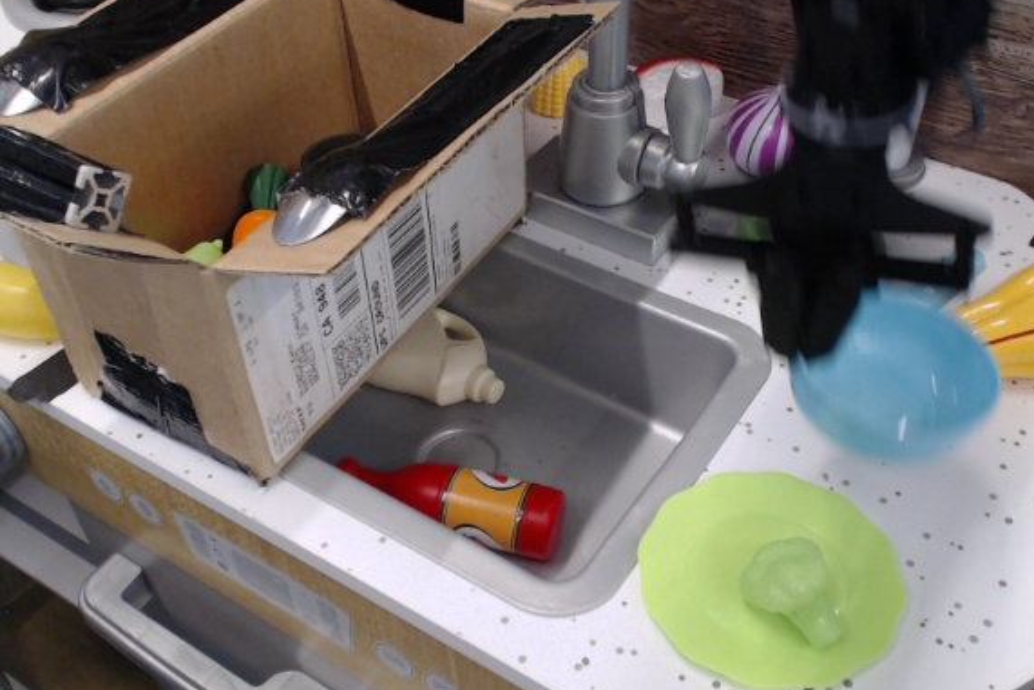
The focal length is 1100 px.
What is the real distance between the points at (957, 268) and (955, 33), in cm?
8.6
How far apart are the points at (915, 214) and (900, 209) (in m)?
0.005
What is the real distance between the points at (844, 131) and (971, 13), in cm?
4.6
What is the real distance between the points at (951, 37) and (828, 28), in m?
0.03
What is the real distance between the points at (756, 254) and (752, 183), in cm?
2.5
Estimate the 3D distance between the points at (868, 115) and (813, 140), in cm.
2.0
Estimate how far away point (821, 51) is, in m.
0.31
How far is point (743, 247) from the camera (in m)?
0.38
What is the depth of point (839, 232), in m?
0.35
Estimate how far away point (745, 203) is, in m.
0.36
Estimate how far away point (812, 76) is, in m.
0.32
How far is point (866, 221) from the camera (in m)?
0.35
